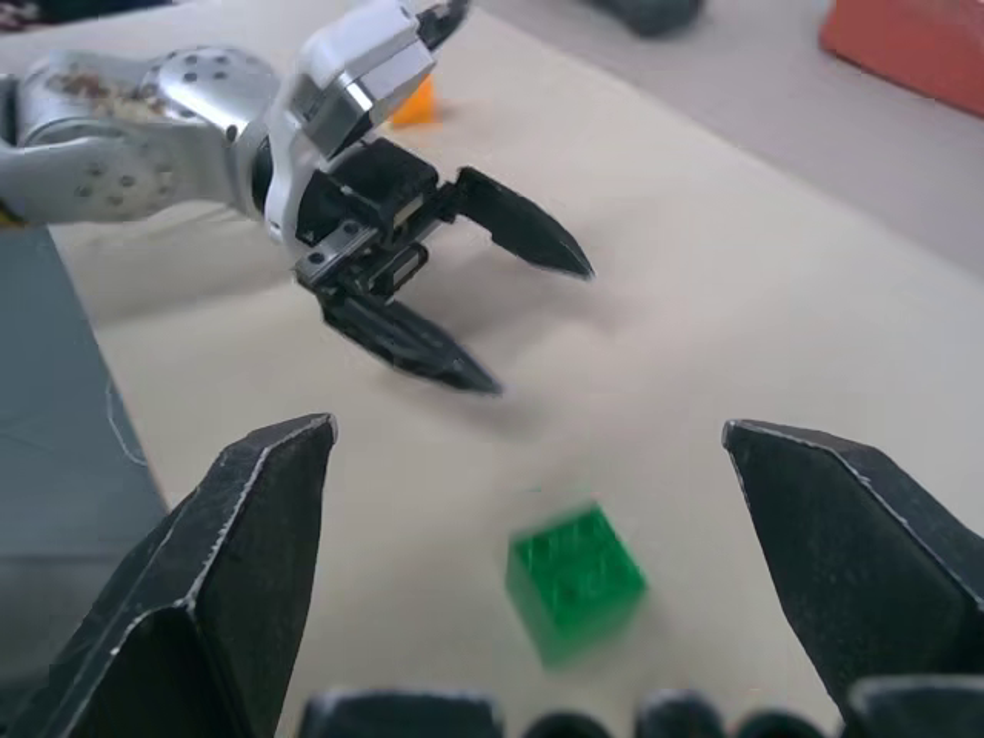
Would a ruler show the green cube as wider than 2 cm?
yes
